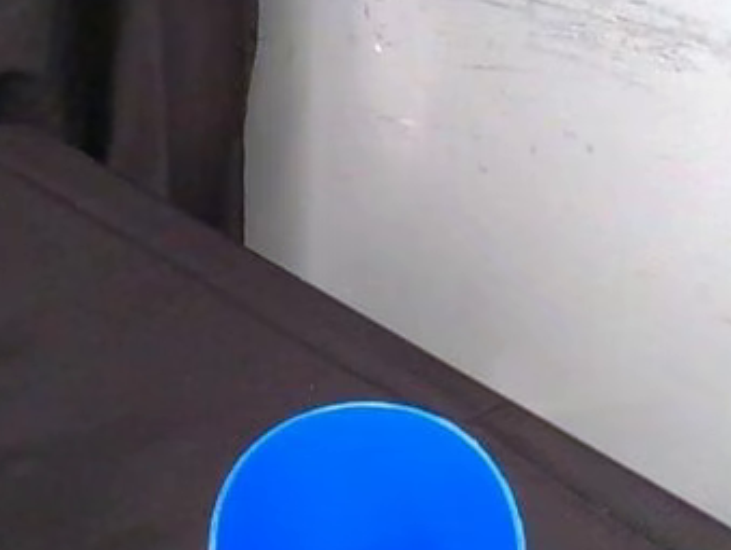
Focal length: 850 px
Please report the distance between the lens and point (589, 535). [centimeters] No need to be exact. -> 41
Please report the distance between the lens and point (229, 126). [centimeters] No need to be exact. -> 83
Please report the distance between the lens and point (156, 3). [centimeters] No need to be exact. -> 80
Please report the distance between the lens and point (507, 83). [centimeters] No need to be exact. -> 74
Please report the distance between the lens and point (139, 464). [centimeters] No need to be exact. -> 43
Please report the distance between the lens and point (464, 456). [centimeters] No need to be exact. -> 17
